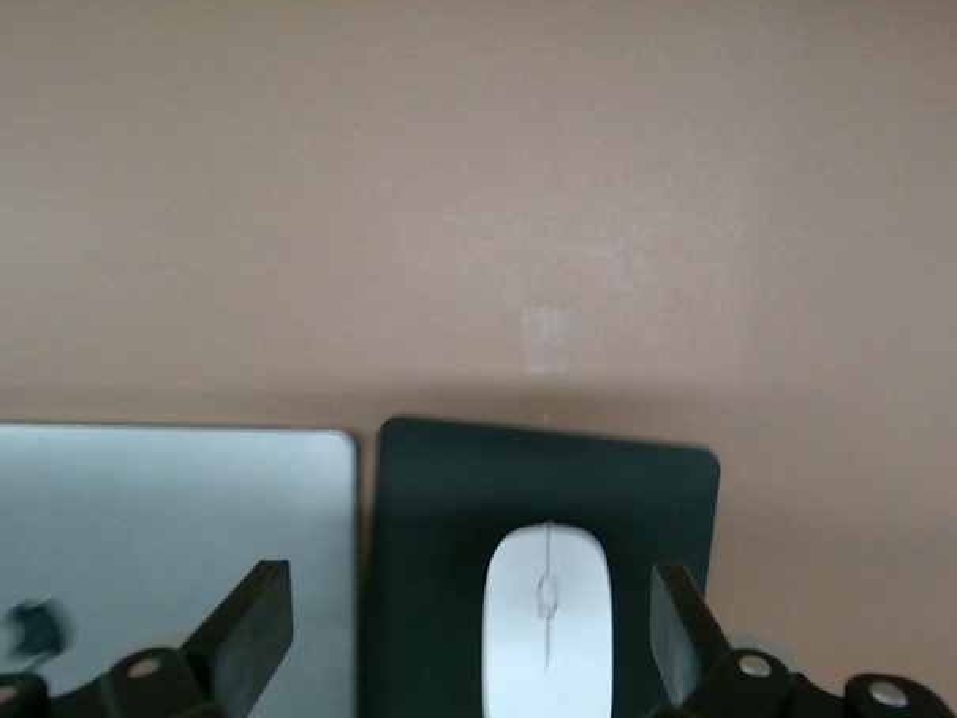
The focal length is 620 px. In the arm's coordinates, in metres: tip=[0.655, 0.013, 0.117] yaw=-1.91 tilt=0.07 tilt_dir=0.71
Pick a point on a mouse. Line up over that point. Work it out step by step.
Mouse: pixel (546, 614)
Spot straight below the gripper: (507, 461)
Gap right in the image ≈ 0.019 m
Gap up in the image ≈ -0.065 m
Image right, in the arm's axes = (cos(yaw), sin(yaw)) = (cos(-1.91), sin(-1.91)) = (-0.333, -0.943)
Image up, in the arm's axes = (-sin(yaw), cos(yaw)) = (0.943, -0.333)
Move = gap right · image right + gap up · image up = 0.019 · (-0.333, -0.943) + (-0.065) · (0.943, -0.333) = (-0.068, 0.004) m
Target = tip + move = (0.655, 0.013) + (-0.068, 0.004) = (0.587, 0.017) m
Length of the move = √((-0.068)² + 0.004²) = 0.068 m
Lined up already (within 0.02 m)? 0.068 ≥ 0.02, so no
